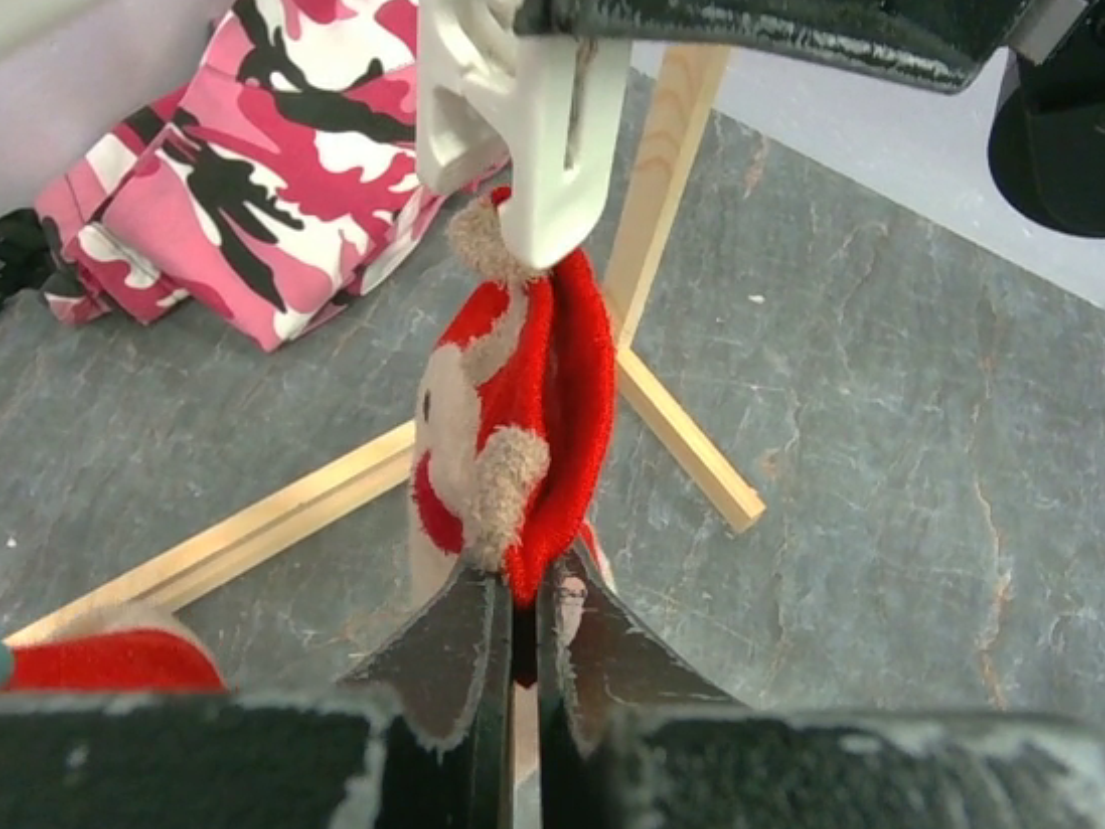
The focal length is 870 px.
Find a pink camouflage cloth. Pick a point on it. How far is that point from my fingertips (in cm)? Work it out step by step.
Where the fingertips would meet: pixel (527, 532), depth ≈ 14.9 cm
Pink camouflage cloth: pixel (244, 204), depth ≈ 51.2 cm
Forward = object depth - fingertip depth = 51.2 - 14.9 = 36.3 cm
Right of the fingertips ≈ -17.2 cm
Down from the fingertips ≈ -14.8 cm
Straight-line distance = sqrt(forward^2 + right^2 + down^2) = sqrt(36.3^2 + (-17.2)^2 + (-14.8)^2) = 42.8 cm
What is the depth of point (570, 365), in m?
0.132
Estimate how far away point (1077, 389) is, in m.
0.569
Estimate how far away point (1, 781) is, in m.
0.031
